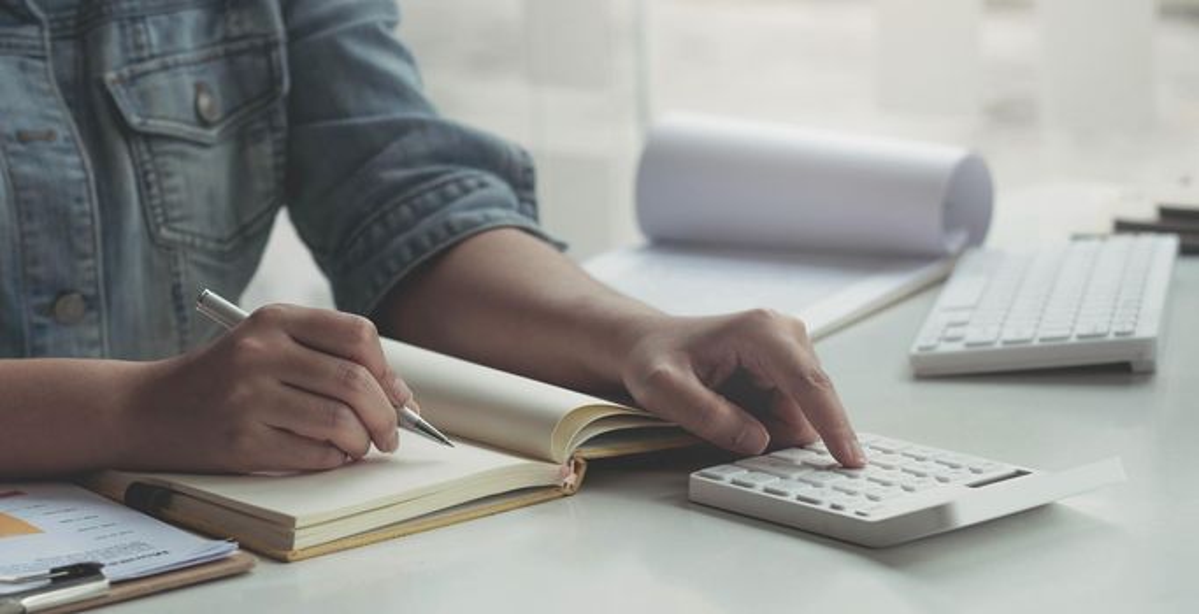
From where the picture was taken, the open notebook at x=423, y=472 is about 1.169 m away.
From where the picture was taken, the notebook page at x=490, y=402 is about 1.237 m away.
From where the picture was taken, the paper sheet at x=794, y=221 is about 1.725 m away.
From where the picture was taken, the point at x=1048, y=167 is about 2.195 m away.
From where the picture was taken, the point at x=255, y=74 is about 1.540 m away.
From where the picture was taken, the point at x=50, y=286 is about 1.467 m away.
